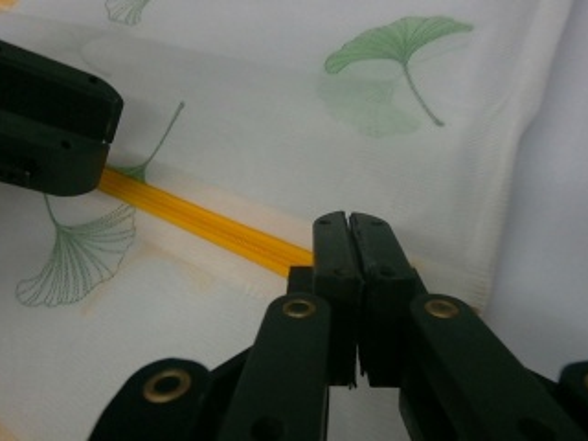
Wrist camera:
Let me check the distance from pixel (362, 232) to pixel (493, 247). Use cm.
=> roughly 5cm
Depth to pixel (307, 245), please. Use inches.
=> Somewhere near 5in.
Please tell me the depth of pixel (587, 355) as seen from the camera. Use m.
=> Roughly 0.10m.
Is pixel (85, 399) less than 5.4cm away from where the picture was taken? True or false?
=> False
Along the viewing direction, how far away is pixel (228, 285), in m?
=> The camera is 0.14m from pixel (228, 285).
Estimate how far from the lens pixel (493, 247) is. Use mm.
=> Pixel (493, 247) sits about 117mm away.
